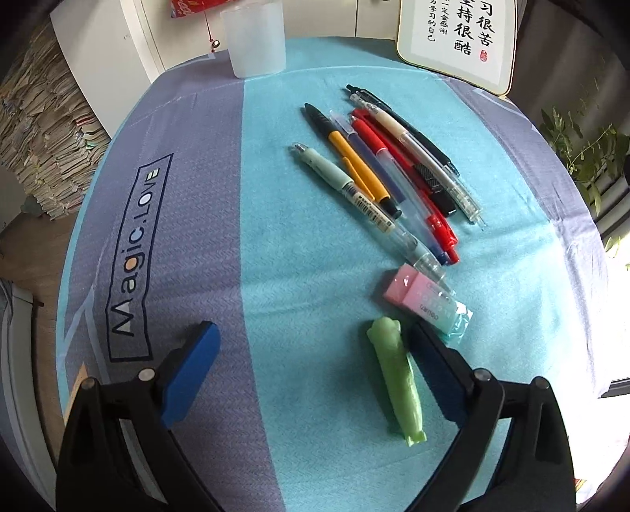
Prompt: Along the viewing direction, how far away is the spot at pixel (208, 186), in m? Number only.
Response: 0.150

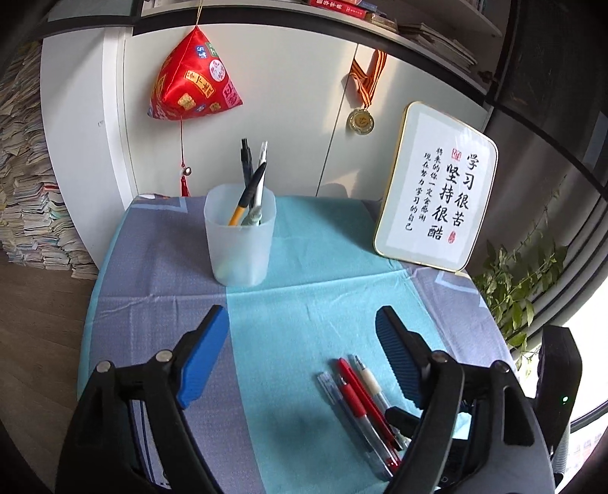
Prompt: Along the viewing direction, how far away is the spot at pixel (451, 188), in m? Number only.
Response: 0.299

